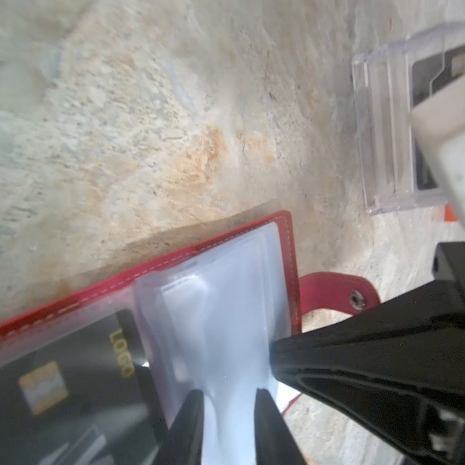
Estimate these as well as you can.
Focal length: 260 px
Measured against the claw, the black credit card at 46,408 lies left.
